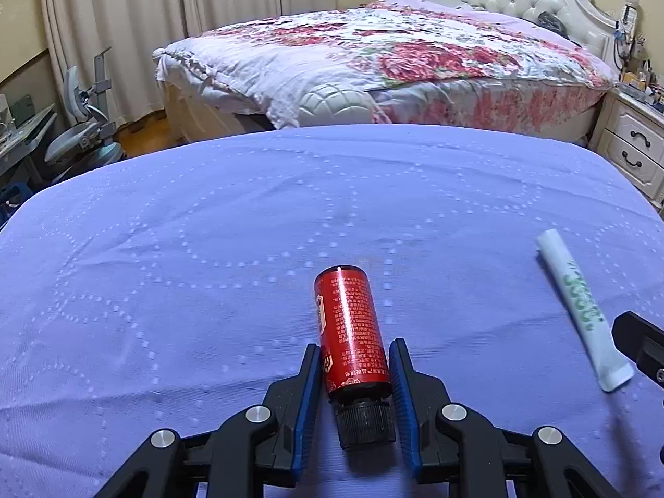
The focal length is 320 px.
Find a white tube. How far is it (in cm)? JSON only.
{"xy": [612, 366], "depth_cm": 11.7}
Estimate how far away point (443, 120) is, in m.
0.496
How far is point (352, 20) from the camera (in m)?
0.967
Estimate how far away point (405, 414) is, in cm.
8.0
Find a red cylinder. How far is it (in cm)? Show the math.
Location: (354, 364)
Endpoints: (323, 361), (384, 350)
Size in pixels = √((384 − 323)² + (361 − 350)²) = 62 px
Real size ≈ 2.2 cm
Distance from the camera = focal length × real size / size in pixels = 320 × 2.2 / 62 = 11.4 cm
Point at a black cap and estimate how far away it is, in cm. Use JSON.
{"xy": [366, 423], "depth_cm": 9.8}
